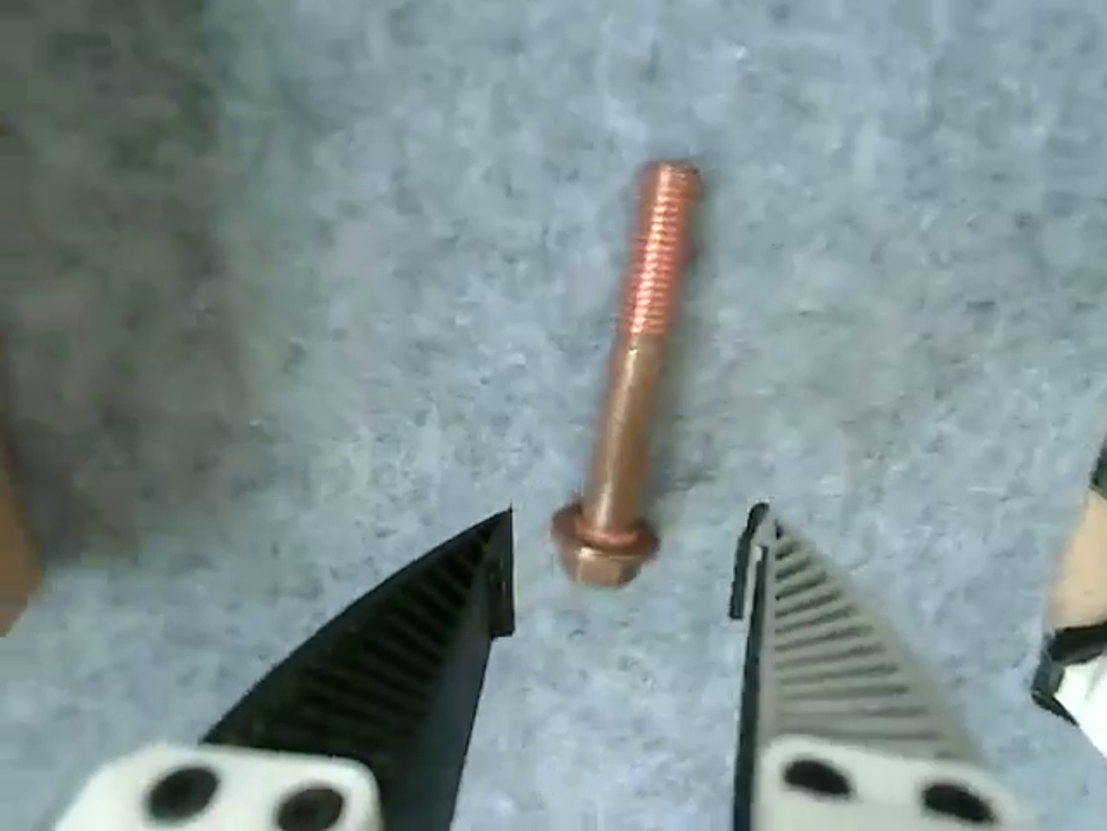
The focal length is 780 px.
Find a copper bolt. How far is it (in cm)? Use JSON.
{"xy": [627, 373], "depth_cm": 12.9}
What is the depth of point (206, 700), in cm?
15.7
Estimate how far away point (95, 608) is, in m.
0.145
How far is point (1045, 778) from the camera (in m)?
0.192
